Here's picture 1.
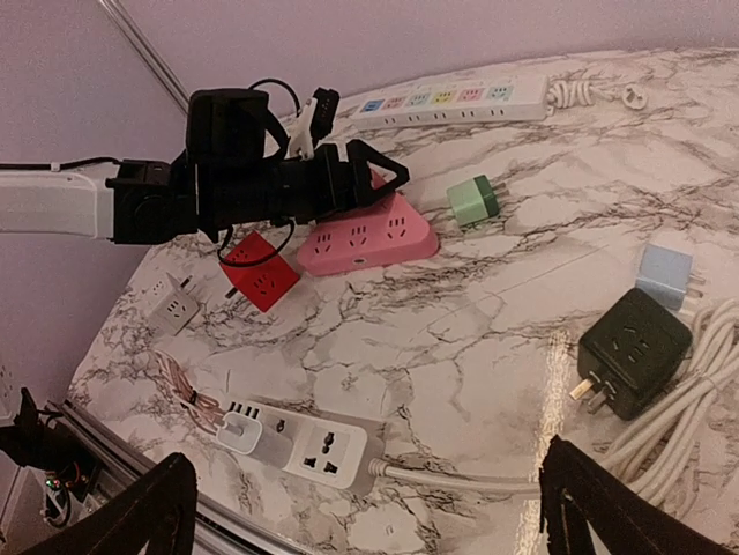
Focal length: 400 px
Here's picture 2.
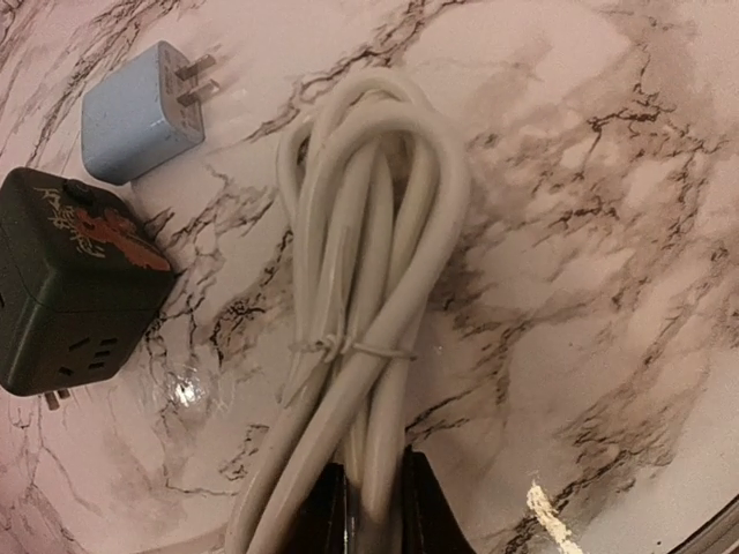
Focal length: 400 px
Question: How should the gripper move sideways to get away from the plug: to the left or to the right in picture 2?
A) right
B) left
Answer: A

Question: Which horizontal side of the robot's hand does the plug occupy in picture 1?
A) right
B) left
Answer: A

